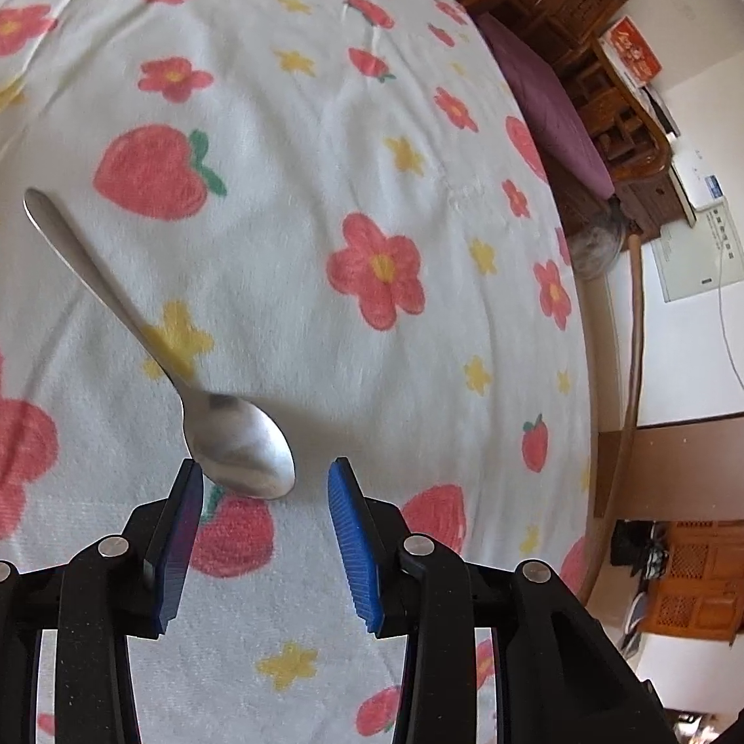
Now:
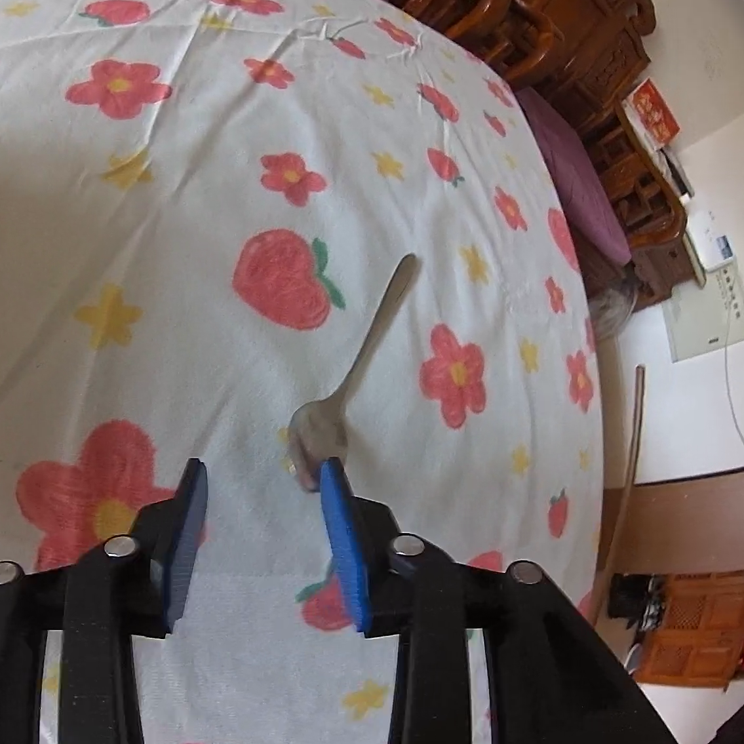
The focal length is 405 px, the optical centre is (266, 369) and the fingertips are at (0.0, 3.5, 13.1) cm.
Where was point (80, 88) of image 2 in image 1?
out of view
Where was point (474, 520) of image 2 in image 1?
[417, 444]
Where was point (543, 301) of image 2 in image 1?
[499, 203]
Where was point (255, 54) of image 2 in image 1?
out of view
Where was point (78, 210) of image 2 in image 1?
out of view
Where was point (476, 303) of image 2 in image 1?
[407, 194]
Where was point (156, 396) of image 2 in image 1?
[6, 302]
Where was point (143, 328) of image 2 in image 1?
out of view
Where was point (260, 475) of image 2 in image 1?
[116, 381]
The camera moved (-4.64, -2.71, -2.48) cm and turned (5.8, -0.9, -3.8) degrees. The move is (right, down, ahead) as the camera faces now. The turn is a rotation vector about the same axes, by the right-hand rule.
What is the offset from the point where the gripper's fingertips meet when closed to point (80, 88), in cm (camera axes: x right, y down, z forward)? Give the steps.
Same point in image 1: out of view, so can't triangulate
Estimated depth ≈ 16.1 cm
Right of the camera ≈ -10.0 cm
Down from the camera ≈ -15.1 cm
Offset = (right, down, depth) − fingertips = (-10.0, -15.1, 16.1) − (0.0, 3.5, 13.1) = (-10.0, -18.6, 3.0) cm
Between the fingers? no
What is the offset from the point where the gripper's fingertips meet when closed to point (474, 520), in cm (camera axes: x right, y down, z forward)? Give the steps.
Same point in image 1: (417, 444)
Lens distortion: too large to triangulate
Estimated depth ≈ 18.9 cm
Right of the camera ≈ 11.4 cm
Down from the camera ≈ 8.2 cm
Offset = (right, down, depth) − fingertips = (11.4, 8.2, 18.9) − (0.0, 3.5, 13.1) = (11.4, 4.7, 5.8) cm
Between the fingers? no
